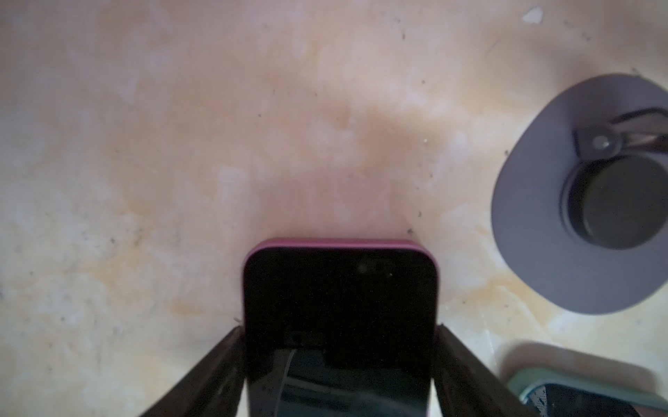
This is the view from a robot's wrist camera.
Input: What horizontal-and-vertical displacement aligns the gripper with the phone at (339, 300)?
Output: Right by 0.00 metres, then up by 0.02 metres
